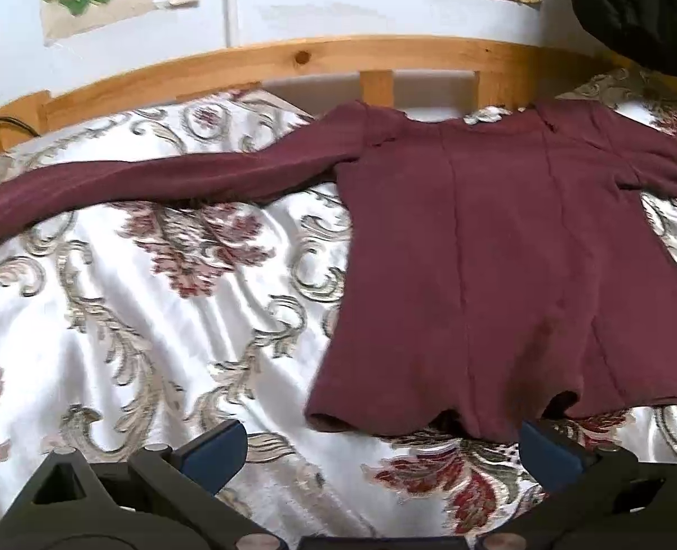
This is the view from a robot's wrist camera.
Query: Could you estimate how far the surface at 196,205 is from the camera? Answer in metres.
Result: Somewhere near 0.385 metres.
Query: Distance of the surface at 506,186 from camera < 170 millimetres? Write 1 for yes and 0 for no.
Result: 0
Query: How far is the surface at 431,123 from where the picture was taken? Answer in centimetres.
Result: That's 54.6 centimetres.
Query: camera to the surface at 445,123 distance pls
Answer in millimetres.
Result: Its depth is about 551 millimetres.
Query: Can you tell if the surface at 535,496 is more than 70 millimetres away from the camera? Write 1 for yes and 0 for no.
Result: 1
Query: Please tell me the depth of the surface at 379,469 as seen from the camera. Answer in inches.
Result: The camera is 7.7 inches from the surface at 379,469.
